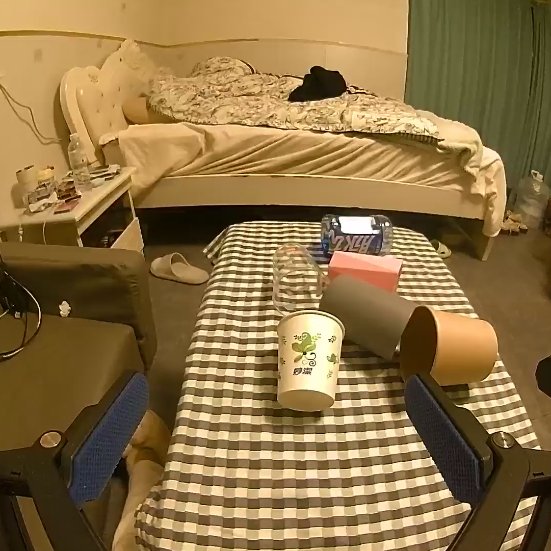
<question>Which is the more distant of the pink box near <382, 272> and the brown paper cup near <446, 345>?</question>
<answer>The pink box sits farther back.</answer>
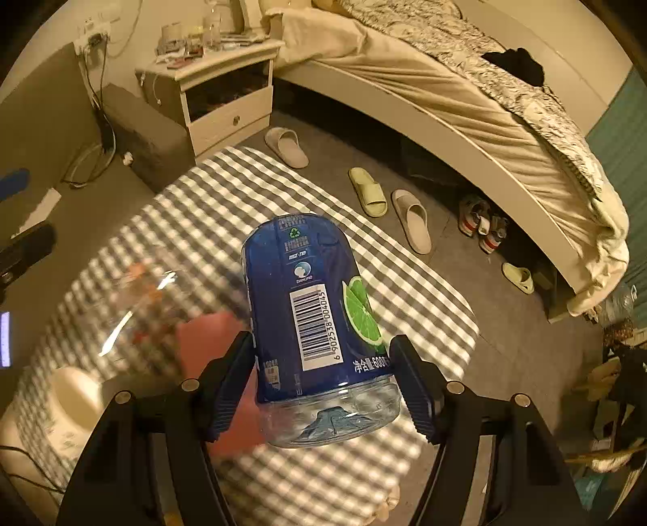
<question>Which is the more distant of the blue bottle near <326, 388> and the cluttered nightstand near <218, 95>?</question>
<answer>The cluttered nightstand sits farther back.</answer>
